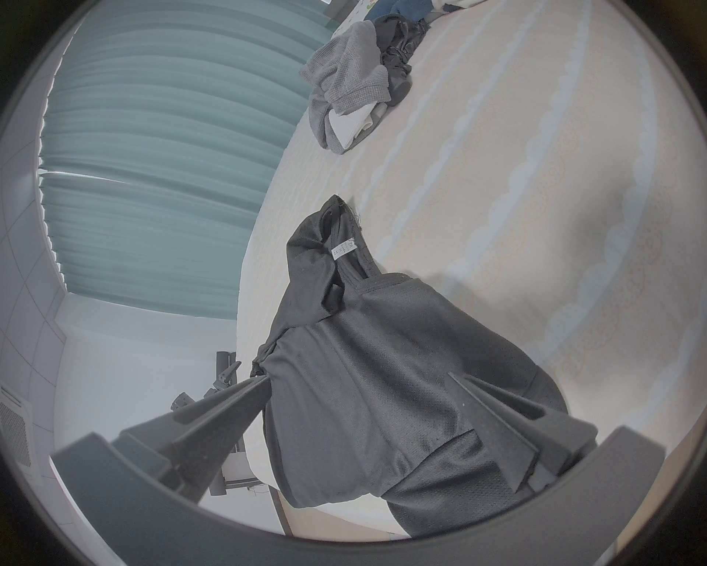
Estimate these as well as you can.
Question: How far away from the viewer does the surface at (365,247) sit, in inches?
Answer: 8.3

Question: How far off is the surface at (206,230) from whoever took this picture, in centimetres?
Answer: 139.3

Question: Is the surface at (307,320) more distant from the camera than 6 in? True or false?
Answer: true

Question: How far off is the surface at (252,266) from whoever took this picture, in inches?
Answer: 35.4

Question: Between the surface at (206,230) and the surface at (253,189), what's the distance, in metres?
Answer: 0.584

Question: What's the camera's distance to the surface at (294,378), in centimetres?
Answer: 29.5

